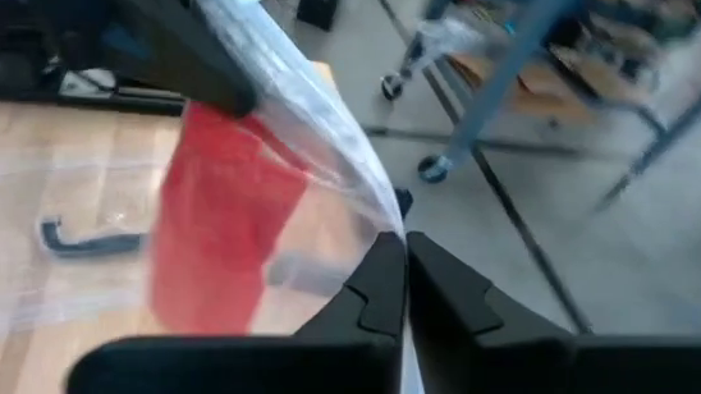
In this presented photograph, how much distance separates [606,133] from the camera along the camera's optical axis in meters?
2.710

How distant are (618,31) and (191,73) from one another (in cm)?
242.4

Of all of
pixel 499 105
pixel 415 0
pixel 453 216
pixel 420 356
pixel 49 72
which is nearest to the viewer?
pixel 420 356

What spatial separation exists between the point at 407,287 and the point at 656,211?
8.936 feet

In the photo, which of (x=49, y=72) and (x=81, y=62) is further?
(x=49, y=72)

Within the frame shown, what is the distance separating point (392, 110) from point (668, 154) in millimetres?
2081

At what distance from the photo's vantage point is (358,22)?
272.9cm

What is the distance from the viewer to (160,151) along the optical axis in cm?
49.5

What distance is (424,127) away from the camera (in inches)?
83.56

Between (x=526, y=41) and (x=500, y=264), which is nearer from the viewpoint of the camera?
(x=526, y=41)

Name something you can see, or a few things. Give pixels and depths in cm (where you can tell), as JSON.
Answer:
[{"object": "clear plastic bag", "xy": [301, 99]}, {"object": "red bandage", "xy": [216, 219], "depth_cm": 15.8}]

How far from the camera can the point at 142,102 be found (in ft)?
1.712

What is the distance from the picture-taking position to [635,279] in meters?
1.789

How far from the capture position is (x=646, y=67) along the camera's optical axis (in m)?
2.134

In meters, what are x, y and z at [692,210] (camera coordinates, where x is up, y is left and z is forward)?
(-0.080, -2.013, 2.370)

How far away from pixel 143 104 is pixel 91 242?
7.99 inches

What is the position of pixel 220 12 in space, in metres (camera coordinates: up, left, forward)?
(0.060, 0.042, 0.134)

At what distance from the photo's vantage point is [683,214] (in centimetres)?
230.6
